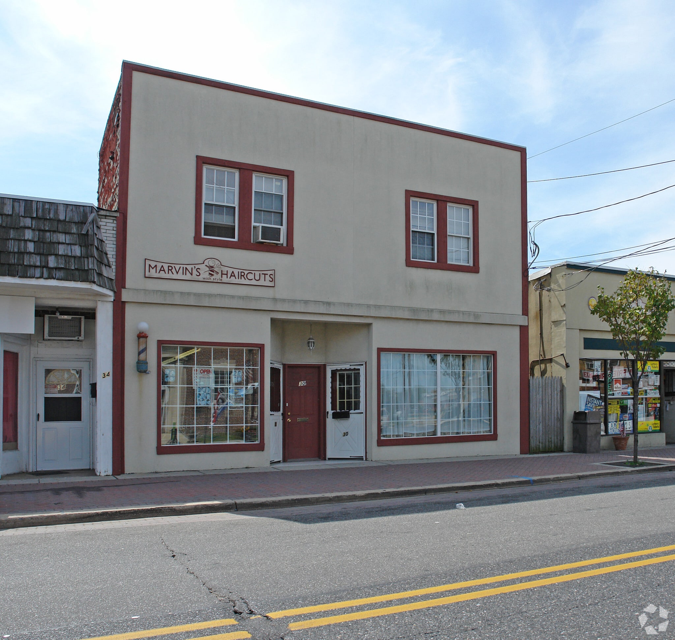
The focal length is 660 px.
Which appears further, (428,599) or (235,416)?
(235,416)

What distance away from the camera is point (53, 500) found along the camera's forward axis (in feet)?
31.2

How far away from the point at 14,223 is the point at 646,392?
1666 centimetres

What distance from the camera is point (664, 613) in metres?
4.88

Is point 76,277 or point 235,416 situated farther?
point 235,416

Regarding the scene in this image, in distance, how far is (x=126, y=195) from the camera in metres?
12.4

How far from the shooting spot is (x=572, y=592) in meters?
5.37

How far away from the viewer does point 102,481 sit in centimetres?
1123

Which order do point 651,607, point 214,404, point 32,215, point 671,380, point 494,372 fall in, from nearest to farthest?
point 651,607 < point 32,215 < point 214,404 < point 494,372 < point 671,380

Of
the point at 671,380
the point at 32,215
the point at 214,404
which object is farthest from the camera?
the point at 671,380

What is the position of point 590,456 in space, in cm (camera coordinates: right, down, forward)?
(619, 334, 1616)

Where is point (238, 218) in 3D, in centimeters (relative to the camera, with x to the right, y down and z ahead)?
(-199, -206, 1333)

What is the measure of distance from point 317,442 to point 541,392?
615cm

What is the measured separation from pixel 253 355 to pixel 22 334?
4322mm

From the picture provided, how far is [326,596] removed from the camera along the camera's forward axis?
5.34 metres

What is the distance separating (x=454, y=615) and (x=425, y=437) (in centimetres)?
1036

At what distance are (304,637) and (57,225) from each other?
865 cm

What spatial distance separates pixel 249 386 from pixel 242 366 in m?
0.43

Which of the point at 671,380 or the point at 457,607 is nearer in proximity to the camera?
the point at 457,607

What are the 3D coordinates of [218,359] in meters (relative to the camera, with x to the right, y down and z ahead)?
(-2.35, 0.78, 13.01)

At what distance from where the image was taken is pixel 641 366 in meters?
15.1

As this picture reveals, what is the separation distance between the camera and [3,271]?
1037 centimetres

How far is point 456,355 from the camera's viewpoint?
15.8m
